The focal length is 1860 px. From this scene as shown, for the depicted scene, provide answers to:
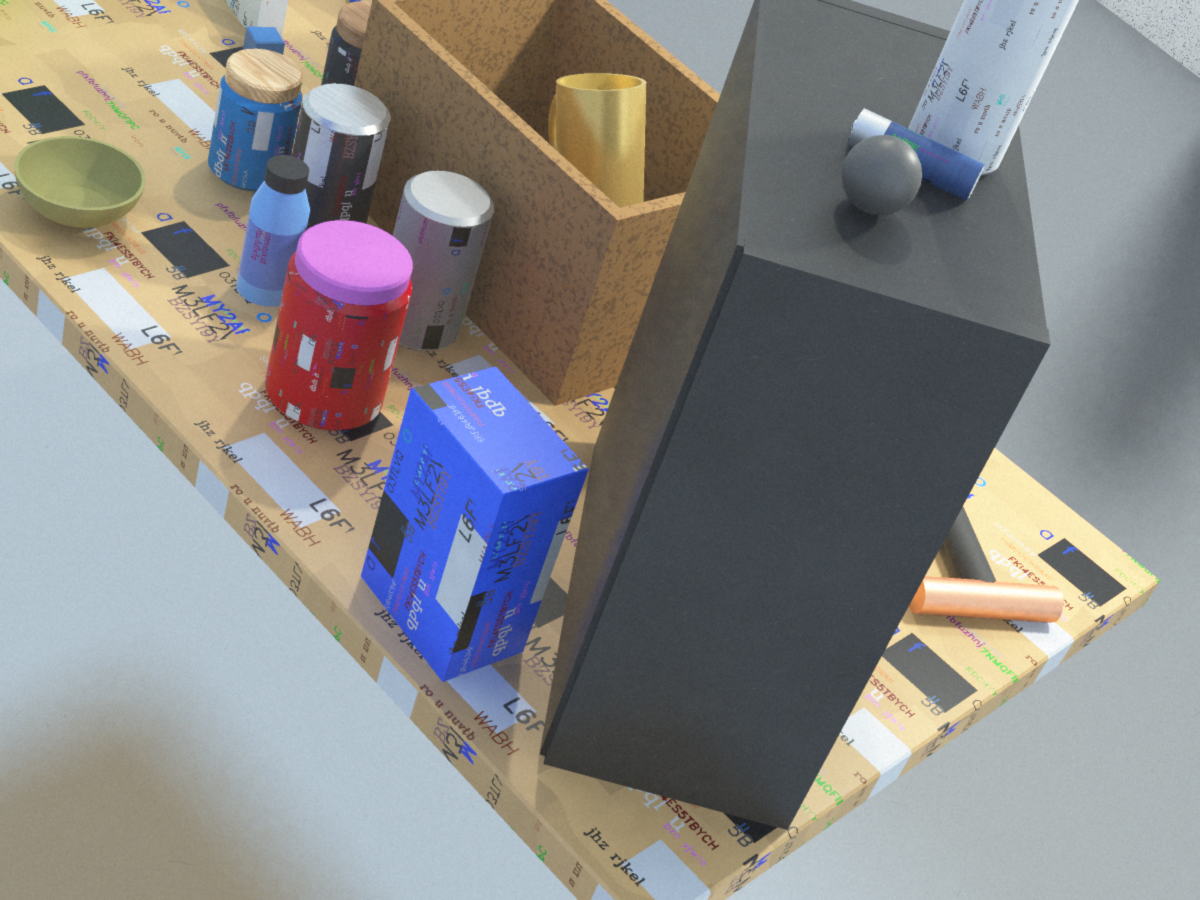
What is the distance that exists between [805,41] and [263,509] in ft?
1.508

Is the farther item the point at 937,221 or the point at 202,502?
the point at 202,502

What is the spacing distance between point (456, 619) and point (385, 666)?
0.230 feet

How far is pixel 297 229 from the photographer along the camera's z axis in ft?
4.397

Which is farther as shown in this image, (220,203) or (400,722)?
(400,722)

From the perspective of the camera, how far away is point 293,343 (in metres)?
1.249

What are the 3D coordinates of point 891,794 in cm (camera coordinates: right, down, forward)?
(32.4, 38.3, 207.1)

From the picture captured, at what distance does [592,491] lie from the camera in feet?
4.160

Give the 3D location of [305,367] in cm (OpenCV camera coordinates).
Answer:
(-19.8, -5.6, 125.3)

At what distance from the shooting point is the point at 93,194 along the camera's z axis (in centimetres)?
141.5

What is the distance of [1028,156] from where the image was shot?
3.327 metres

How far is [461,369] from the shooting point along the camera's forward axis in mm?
1384

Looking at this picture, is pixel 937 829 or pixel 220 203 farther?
pixel 937 829

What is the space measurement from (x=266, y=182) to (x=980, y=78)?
0.565 metres

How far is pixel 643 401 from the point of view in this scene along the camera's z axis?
1.105 m

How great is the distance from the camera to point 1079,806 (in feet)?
7.012

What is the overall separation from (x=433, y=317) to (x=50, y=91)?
0.405 m
